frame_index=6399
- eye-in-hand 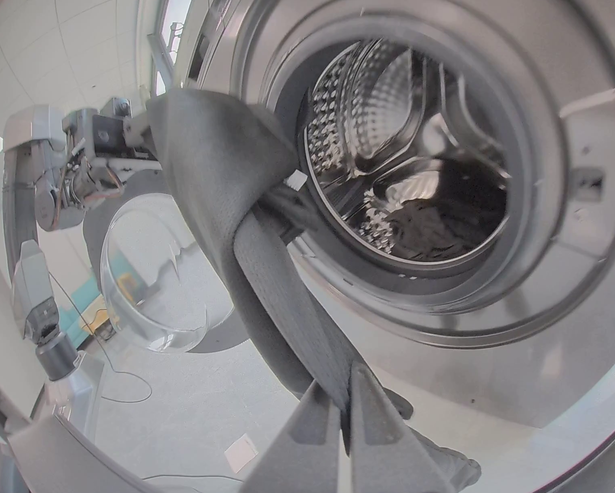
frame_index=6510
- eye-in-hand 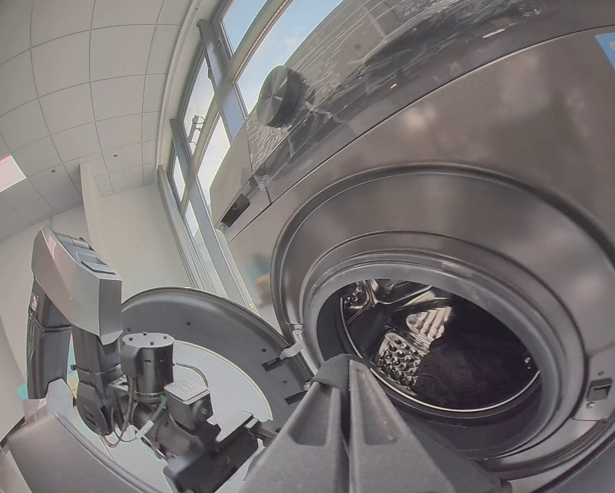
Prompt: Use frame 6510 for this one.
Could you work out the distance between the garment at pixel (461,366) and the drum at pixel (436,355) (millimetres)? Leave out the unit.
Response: 55

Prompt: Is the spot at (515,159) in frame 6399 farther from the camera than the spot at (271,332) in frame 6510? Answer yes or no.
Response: No.

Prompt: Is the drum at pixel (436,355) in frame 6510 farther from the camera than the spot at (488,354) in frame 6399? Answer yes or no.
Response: Yes.

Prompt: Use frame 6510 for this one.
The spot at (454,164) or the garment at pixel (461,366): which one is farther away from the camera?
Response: garment at pixel (461,366)

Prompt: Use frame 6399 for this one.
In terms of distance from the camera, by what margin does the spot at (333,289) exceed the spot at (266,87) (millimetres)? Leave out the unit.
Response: 181

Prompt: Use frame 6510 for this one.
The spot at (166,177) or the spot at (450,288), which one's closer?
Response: spot at (450,288)

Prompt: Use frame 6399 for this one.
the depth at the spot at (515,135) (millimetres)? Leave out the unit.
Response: 78

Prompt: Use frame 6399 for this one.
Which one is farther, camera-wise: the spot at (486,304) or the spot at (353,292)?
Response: spot at (353,292)

